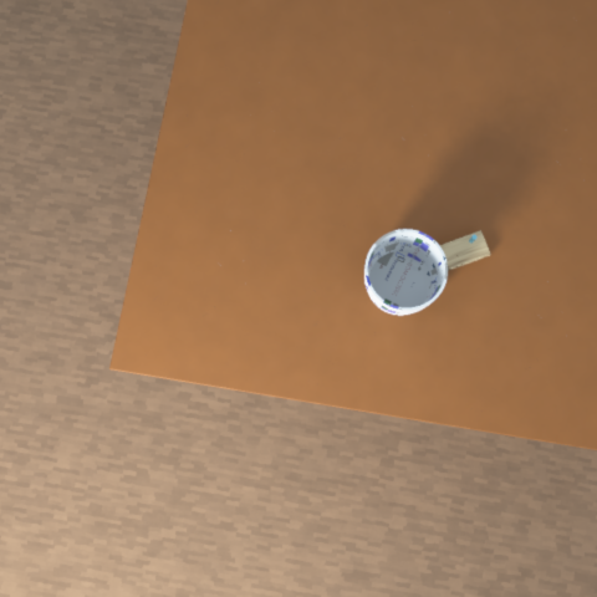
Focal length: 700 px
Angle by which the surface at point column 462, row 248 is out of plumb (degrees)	89
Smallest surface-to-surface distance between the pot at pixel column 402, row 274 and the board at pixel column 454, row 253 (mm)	26
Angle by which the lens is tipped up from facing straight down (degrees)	9
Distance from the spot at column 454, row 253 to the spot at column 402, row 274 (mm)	97
